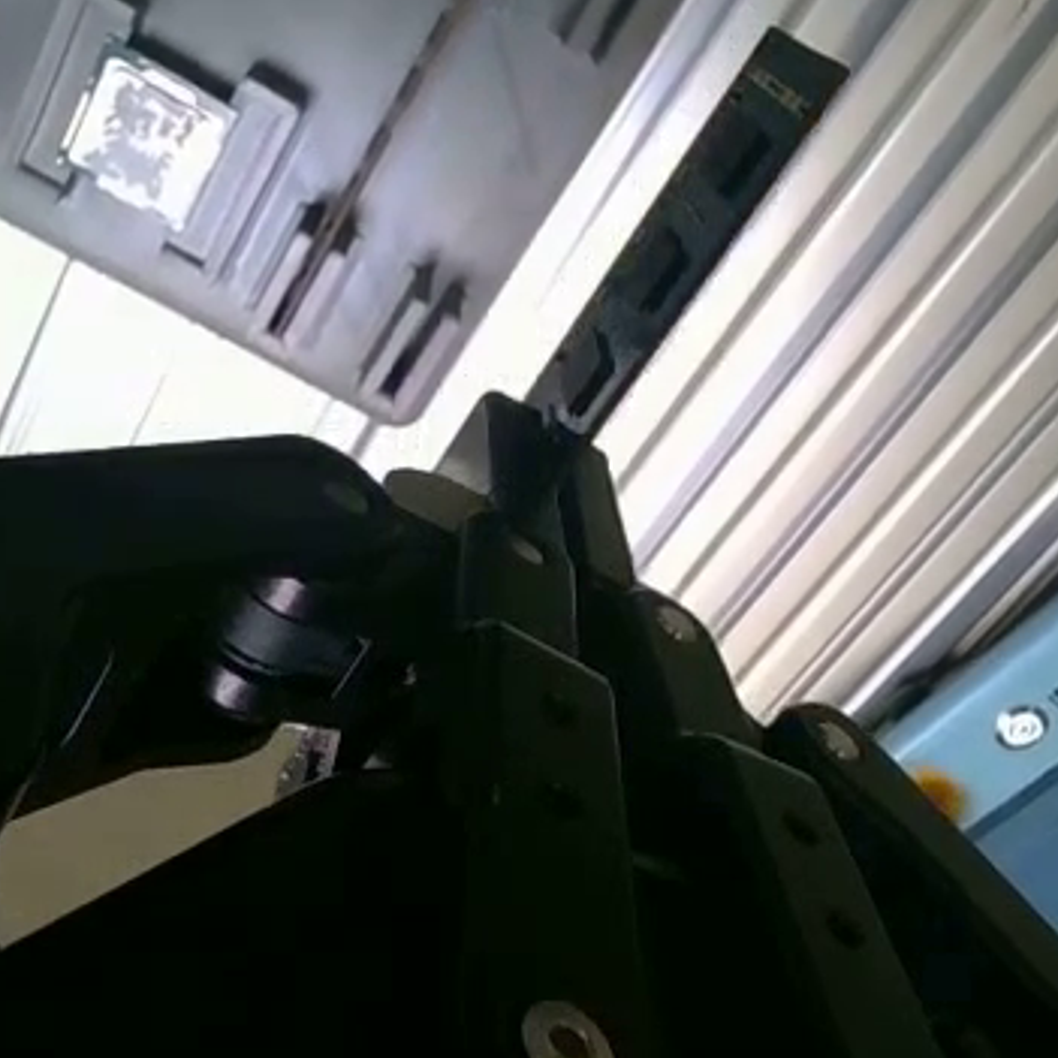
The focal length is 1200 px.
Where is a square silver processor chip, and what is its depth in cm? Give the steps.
Location: (149, 134)
Edge pixels: (82, 104), (213, 173)
Size in pixels = √((213 − 82)² + (173 − 104)²) = 148 px
Real size ≈ 3.8 cm
Depth = focal length × real size ÷ size in pixels = 1200 × 3.8 ÷ 148 = 30.8 cm
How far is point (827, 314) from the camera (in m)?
0.357
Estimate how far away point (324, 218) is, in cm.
33.2
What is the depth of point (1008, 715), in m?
0.390
